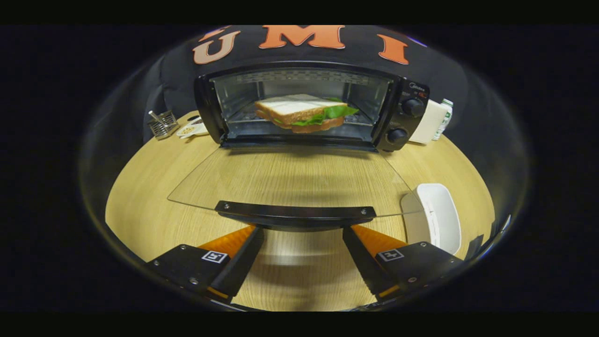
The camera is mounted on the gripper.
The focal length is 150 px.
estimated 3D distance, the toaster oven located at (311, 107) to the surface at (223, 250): 20.5 cm
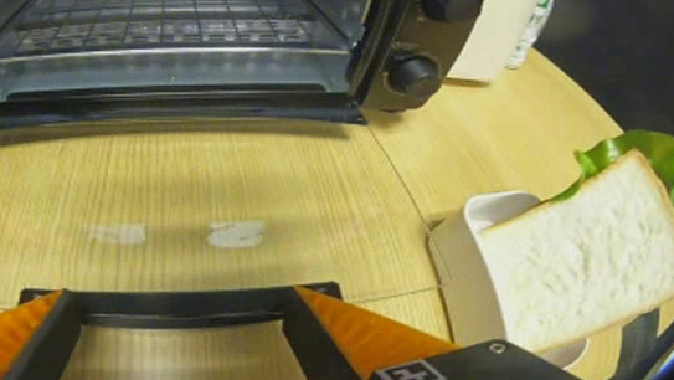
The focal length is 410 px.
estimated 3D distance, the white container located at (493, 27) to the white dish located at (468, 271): 26.7 cm
